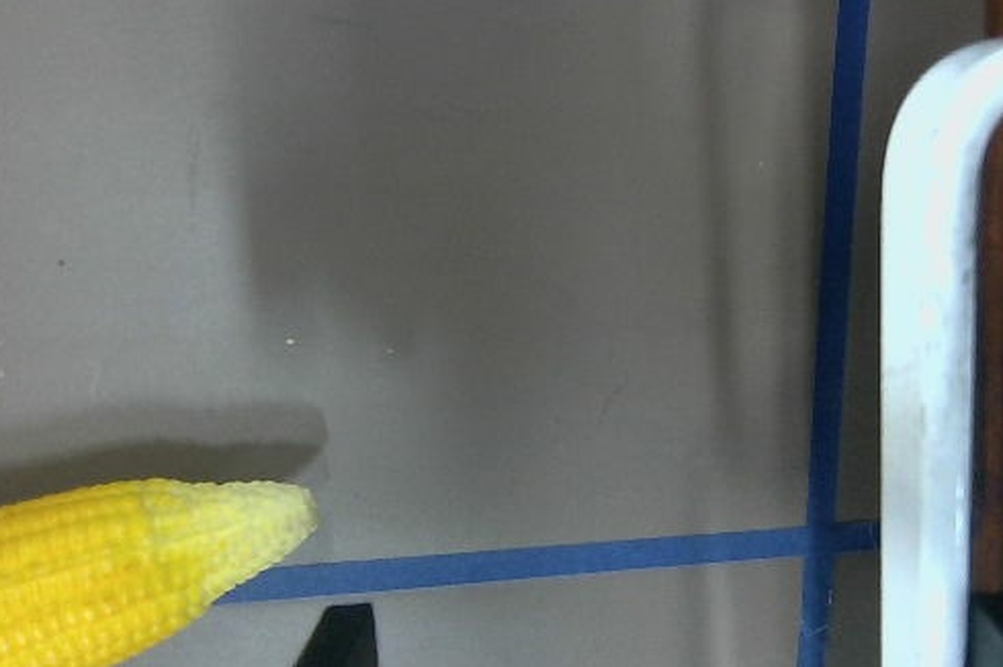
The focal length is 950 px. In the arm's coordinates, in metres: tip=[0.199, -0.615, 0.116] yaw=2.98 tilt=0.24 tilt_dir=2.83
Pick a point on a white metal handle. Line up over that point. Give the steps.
White metal handle: pixel (950, 117)
Spot straight below the gripper: (532, 419)
Offset right in the image ≈ 0.032 m
Offset up in the image ≈ 0.082 m
Image right, in the arm's axes = (cos(yaw), sin(yaw)) = (cos(2.98), sin(2.98)) = (-0.987, 0.161)
Image up, in the arm's axes = (-sin(yaw), cos(yaw)) = (-0.161, -0.987)
Move = offset right × image right + offset up × image up = 0.032 × (-0.987, 0.161) + 0.082 × (-0.161, -0.987) = (-0.045, -0.076) m
Target = tip + move = (0.199, -0.615) + (-0.045, -0.076) = (0.154, -0.691) m
Length of the move = √((-0.045)² + (-0.076)²) = 0.088 m
Lined up already (within 0.02 m)? 0.088 ≥ 0.02, so no
